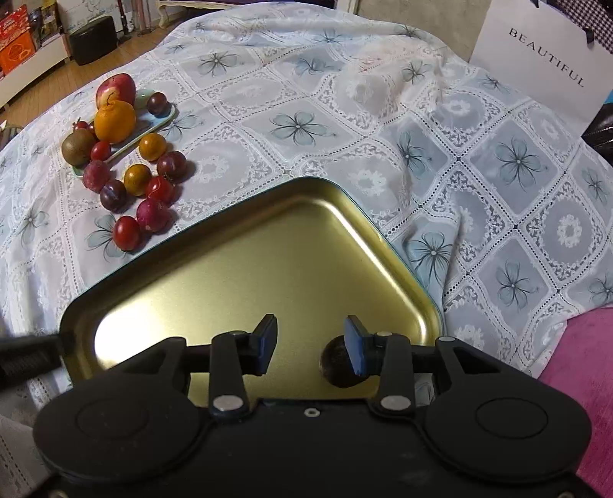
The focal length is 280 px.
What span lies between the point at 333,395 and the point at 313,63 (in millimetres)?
499

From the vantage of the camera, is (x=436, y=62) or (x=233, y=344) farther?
(x=436, y=62)

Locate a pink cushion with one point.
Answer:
(582,353)

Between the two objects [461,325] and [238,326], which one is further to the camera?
[461,325]

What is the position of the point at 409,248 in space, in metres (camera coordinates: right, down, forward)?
(0.096, -0.002, 0.278)

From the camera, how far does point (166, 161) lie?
0.274 m

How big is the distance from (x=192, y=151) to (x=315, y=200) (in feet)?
0.556

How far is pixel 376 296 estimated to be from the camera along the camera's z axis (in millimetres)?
253

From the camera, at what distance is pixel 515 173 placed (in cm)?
30.5

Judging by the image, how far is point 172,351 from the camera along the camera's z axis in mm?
76

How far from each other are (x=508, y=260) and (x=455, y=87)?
11.74 inches

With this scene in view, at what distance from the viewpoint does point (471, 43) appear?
1.414ft

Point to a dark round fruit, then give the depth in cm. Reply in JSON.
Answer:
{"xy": [335, 362], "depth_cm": 20.7}

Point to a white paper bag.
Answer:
(544,65)

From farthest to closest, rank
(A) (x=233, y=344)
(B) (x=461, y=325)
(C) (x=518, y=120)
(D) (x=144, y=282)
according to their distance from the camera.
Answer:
(C) (x=518, y=120), (B) (x=461, y=325), (D) (x=144, y=282), (A) (x=233, y=344)

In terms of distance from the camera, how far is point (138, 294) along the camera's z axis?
0.715 feet

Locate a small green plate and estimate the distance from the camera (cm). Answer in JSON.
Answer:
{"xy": [153, 125], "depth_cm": 35.0}

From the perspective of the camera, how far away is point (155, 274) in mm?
225

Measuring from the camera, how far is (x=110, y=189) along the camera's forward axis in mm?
259

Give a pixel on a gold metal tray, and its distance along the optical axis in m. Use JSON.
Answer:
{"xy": [268, 268], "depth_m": 0.251}

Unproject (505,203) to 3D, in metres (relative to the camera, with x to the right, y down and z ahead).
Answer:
(0.259, -0.064, 0.321)

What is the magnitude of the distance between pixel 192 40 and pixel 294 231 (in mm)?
640
